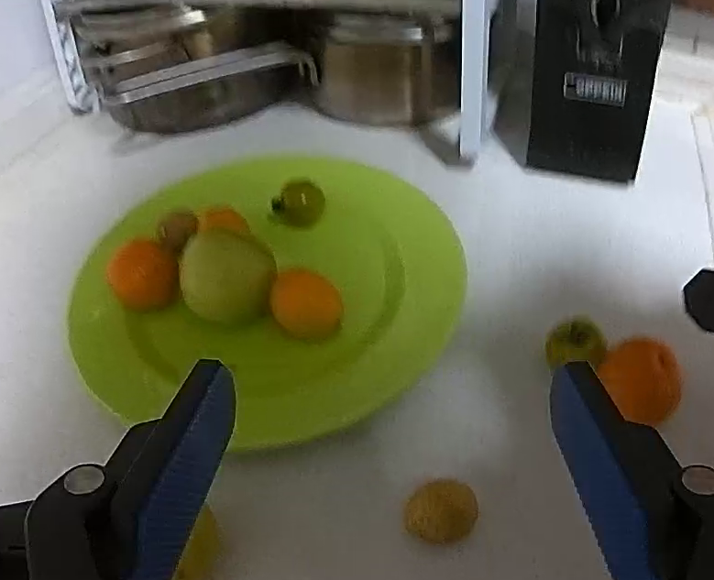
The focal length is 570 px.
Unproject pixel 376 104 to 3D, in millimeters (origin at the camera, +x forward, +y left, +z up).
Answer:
(423, -14, 144)

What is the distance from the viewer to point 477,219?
35.0 cm

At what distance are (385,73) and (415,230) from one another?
0.152 metres

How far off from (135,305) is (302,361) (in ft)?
0.313

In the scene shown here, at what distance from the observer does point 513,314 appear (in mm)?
290

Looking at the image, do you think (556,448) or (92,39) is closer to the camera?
(556,448)

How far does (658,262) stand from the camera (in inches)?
12.13

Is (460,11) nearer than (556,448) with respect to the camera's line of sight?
No

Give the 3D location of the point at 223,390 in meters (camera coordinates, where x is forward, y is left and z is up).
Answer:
(0.116, 0.028, -0.022)

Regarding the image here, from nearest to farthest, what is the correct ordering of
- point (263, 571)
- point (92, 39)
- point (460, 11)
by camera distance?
1. point (263, 571)
2. point (460, 11)
3. point (92, 39)

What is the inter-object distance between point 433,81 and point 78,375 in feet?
1.067

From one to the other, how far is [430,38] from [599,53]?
12.2 cm

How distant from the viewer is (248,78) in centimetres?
43.9

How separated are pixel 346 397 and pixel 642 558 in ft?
0.601

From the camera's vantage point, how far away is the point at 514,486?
22.3 cm

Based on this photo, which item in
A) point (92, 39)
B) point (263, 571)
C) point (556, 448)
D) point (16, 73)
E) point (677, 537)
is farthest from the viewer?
point (16, 73)

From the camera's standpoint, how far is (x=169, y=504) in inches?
3.29

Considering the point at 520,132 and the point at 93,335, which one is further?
the point at 520,132

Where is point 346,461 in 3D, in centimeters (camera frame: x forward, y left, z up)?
(23.9, 0.5, -7.5)

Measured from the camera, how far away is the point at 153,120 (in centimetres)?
44.6

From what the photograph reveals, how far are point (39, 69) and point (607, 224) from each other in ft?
1.717

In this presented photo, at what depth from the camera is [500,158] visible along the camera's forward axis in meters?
0.399

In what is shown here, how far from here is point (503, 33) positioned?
15.71 inches
